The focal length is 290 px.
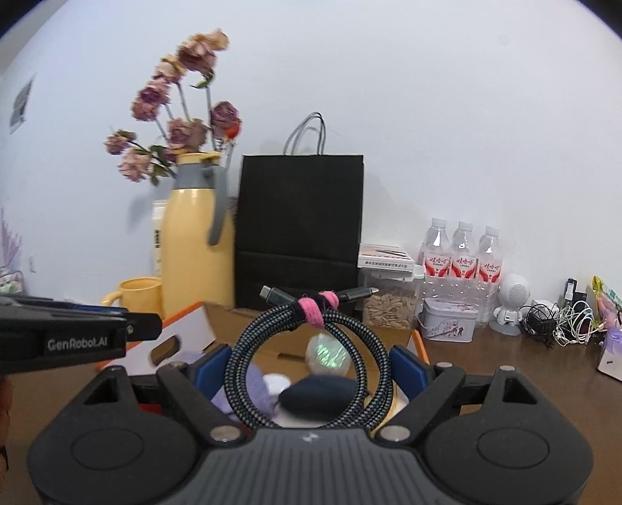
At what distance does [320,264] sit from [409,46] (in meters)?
0.574

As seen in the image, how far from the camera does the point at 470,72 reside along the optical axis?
47.5 cm

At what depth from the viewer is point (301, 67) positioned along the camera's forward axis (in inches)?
22.09

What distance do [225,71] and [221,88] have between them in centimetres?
5.6

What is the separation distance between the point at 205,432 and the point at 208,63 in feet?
1.665

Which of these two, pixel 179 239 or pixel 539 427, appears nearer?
pixel 539 427

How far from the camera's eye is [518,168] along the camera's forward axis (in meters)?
0.511

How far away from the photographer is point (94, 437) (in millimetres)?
42

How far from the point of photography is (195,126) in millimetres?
454

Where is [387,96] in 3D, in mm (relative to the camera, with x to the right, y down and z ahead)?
(171, -416, 543)

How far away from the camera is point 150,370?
30.2 cm

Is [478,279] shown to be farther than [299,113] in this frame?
No

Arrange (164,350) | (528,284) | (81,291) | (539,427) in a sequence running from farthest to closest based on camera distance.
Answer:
(81,291) > (528,284) > (164,350) > (539,427)

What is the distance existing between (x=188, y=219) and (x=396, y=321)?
41.2cm

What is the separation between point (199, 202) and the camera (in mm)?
441

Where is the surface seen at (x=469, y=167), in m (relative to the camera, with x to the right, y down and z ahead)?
(0.354, -0.252, 0.543)

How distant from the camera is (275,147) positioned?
0.625 metres

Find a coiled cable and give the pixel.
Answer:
(311, 349)
